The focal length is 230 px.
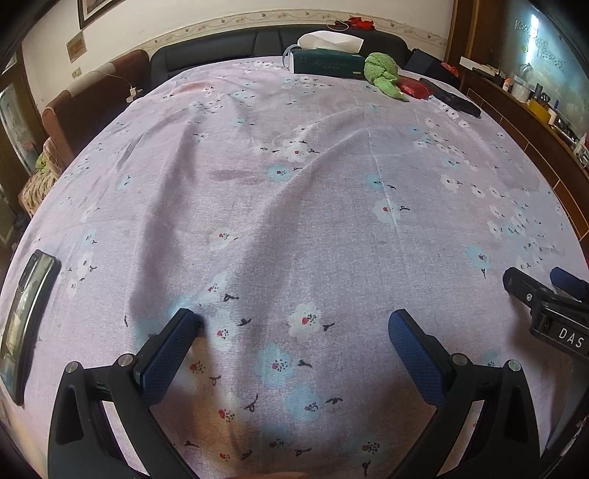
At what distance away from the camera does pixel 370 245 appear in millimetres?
148

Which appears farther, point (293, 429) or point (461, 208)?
point (461, 208)

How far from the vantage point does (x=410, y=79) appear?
34.5 cm

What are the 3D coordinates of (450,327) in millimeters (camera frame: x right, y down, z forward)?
(101, 53, 113)

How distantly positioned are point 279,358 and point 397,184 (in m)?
0.170

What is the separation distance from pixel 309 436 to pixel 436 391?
0.217 feet

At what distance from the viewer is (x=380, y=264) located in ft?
0.459

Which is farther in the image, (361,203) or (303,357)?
(361,203)

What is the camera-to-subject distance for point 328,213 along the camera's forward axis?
16.3 cm

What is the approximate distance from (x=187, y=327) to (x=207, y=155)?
0.172 m

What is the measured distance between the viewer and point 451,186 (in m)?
0.186

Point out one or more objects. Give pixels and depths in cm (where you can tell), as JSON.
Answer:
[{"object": "green cloth", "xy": [383, 74], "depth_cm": 30.8}, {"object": "pink flowered cloth", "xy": [295, 184], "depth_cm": 17.8}, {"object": "tissue box", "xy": [328, 63], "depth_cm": 35.3}, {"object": "phone", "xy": [26, 321]}, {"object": "brown armchair", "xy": [92, 96]}]

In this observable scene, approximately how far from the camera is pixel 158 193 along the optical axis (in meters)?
0.164

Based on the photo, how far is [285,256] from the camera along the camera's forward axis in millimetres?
141

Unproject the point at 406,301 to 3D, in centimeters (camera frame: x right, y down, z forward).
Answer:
(7.1, 3.5, 12.5)

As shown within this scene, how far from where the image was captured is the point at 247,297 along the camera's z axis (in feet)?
0.406

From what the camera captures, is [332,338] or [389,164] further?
[389,164]

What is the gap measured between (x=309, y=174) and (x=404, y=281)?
0.114 m
